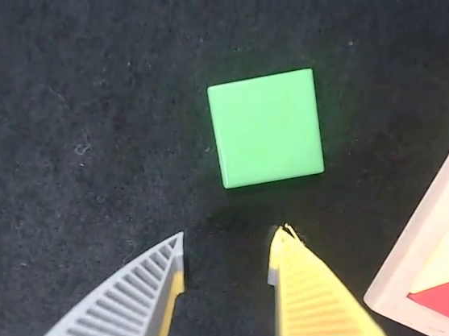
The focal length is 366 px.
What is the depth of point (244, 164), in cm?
12.5
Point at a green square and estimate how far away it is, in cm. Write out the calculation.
Position in the image: (266, 128)
Opposite edges: (214, 138), (318, 119)
Apparent size = sqrt((318 - 214)^2 + (138 - 119)^2) = 106 px
True size: about 3.5 cm
Distance = focal length * true size / apparent size = 366 * 3.5 / 106 = 12.1 cm
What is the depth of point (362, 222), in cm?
14.1
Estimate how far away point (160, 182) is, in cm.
13.7
